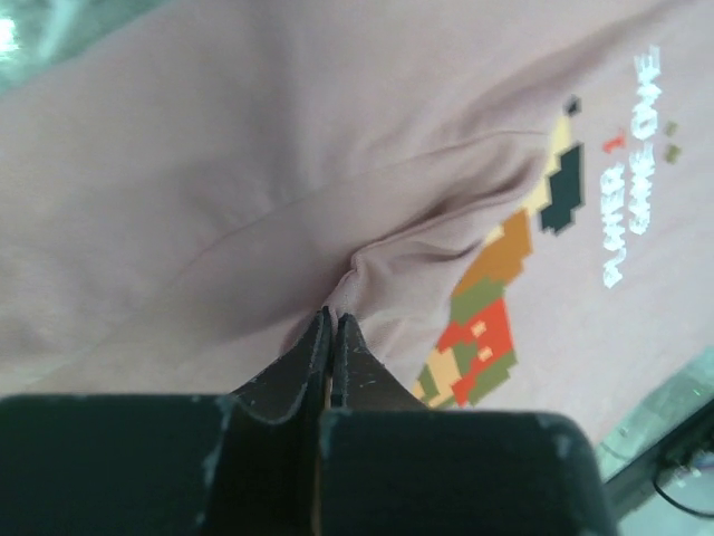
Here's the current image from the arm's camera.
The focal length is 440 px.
Do you have the white text in sight? yes
In terms of distance from the camera, does point (277, 94) exceed point (667, 130)? no
